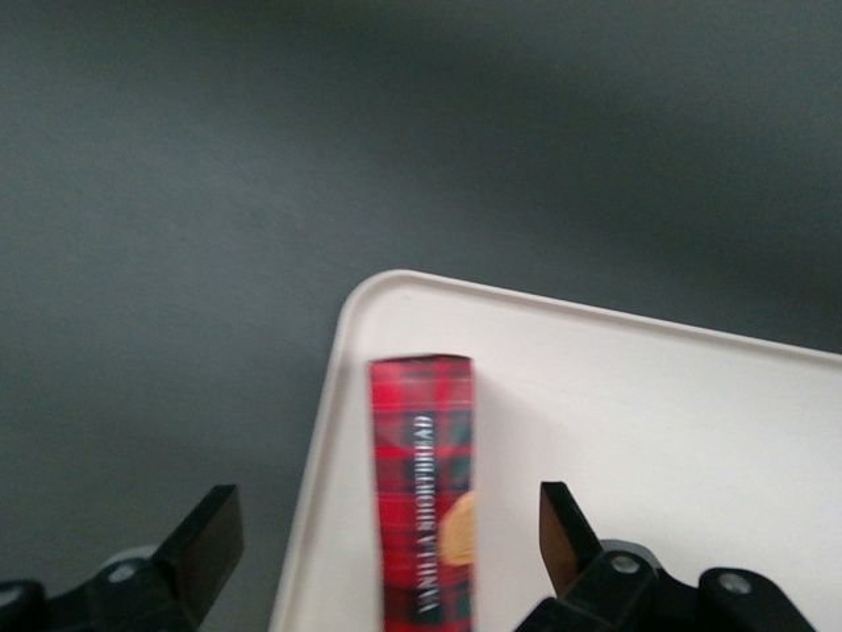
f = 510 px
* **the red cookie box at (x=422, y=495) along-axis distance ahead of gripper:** 2.6 cm.
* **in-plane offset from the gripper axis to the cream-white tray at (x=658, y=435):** Right by 14.5 cm; down by 3.1 cm.
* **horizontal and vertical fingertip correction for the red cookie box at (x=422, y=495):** Right by 1.2 cm; down by 1.7 cm.
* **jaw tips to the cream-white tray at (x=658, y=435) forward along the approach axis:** 11.9 cm.
